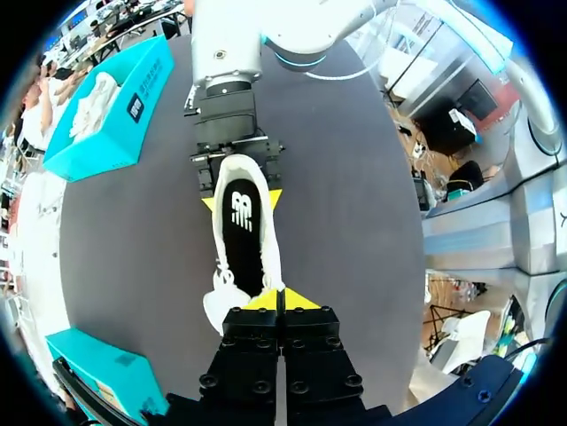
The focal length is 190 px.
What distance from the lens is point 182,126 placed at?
0.331 meters

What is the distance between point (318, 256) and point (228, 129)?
0.810 ft

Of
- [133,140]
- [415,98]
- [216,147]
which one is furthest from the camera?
[415,98]

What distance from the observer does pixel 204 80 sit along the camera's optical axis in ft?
0.566

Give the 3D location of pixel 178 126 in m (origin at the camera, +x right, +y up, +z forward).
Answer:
(-0.226, 0.198, 0.330)

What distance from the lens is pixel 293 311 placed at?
0.088 meters

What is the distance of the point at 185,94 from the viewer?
0.348 metres

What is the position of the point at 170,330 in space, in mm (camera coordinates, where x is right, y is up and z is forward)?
(-205, -208, 253)

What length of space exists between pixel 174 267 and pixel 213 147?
21.0cm

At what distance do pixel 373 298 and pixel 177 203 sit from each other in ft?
1.360

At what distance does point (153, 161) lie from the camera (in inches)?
12.12

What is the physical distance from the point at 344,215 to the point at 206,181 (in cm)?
24.7

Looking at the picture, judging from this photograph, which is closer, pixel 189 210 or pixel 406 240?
pixel 189 210

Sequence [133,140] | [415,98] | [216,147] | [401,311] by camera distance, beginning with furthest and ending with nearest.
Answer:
[415,98], [401,311], [133,140], [216,147]

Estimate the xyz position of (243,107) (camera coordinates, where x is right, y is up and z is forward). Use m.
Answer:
(-0.046, 0.129, 0.191)

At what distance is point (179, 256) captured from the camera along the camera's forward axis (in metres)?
0.285

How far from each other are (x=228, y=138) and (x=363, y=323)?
384 mm

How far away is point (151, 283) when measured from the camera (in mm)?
266

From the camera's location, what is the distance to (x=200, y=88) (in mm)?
195

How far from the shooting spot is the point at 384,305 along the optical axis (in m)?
0.316

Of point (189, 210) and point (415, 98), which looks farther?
point (415, 98)

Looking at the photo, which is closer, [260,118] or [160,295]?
[160,295]
